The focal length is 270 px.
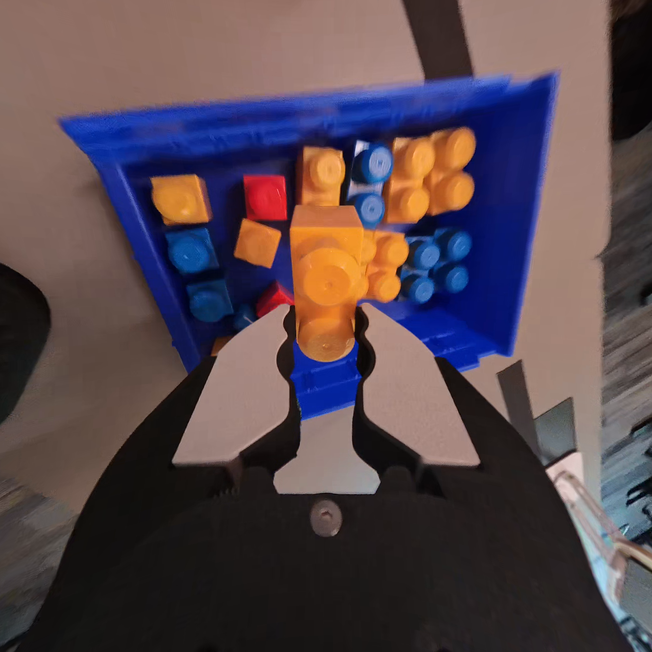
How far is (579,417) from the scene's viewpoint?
0.552 m

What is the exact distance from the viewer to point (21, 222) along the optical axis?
0.699 ft

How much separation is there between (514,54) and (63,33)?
0.359 m

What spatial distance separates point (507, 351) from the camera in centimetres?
25.6

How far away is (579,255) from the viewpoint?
1.210 feet

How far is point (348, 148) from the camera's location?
0.737ft

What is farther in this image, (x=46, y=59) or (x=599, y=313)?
(x=599, y=313)

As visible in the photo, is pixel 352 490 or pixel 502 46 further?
pixel 352 490

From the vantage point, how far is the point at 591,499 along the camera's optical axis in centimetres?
56.1

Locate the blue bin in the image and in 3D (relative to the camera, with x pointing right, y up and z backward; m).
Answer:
(522, 197), at (0.151, 0.099, -0.211)

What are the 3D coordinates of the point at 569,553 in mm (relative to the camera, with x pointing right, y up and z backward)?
(43, -40, -49)

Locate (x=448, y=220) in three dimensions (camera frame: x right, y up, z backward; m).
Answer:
(0.126, 0.108, -0.281)

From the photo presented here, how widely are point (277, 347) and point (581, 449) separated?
822 millimetres

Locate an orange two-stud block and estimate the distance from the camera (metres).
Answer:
(326,275), 0.106 metres

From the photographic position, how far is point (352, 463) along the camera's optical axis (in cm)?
43.3

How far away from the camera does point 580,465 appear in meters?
0.629

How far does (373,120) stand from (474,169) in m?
0.114

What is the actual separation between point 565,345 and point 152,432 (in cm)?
57.7

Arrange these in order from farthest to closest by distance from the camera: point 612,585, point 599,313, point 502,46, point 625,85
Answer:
point 625,85
point 612,585
point 599,313
point 502,46
